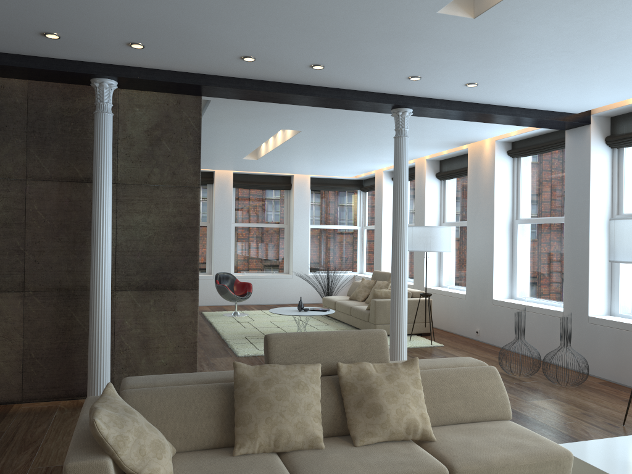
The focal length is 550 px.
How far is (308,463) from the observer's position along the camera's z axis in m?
2.74

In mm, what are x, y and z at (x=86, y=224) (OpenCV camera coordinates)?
(-2122, -111, 5064)

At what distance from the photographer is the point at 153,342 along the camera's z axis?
5246mm

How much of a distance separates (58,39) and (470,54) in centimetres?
317

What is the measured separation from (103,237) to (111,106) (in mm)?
1181

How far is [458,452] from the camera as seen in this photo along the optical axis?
2.91 m

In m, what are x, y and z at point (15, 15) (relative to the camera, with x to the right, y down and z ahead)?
(-2.03, -1.50, 3.70)

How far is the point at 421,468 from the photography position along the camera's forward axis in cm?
274

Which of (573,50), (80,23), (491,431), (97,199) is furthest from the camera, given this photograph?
(97,199)

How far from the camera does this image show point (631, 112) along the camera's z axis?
6.14 m

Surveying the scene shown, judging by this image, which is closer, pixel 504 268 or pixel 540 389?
pixel 540 389

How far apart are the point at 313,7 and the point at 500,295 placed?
580cm

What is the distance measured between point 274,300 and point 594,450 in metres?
9.47

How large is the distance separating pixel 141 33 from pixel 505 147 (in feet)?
18.9

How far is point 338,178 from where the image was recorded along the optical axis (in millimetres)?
13297

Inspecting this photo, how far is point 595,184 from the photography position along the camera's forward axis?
250 inches

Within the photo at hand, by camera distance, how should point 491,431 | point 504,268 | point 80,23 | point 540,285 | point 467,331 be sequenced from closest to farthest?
point 491,431, point 80,23, point 540,285, point 504,268, point 467,331

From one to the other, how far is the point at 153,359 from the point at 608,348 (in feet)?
15.9

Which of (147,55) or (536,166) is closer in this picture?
(147,55)

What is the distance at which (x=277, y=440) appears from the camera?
2.86 m

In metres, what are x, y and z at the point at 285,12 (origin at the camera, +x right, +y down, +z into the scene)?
(-0.20, -1.47, 3.58)

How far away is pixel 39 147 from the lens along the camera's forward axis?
4943mm
